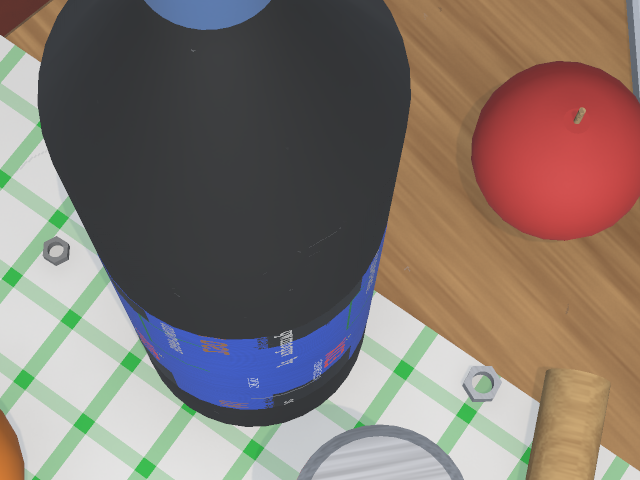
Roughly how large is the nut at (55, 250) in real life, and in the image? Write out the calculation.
True size: about 1.1 cm
Edge pixels: (44, 256), (68, 244)
Size in the image = sqrt((68 - 44)^2 + (256 - 244)^2) = 27 px
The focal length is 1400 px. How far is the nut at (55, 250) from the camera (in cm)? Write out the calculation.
Depth = focal length * true size / size in the image = 1400 * 1.1 / 27 = 57.0 cm
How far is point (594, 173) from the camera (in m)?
0.51
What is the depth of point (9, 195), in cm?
56.6
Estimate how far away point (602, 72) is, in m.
0.53
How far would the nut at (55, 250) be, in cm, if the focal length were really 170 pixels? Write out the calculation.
Depth = focal length * true size / size in the image = 170 * 1.1 / 27 = 6.9 cm
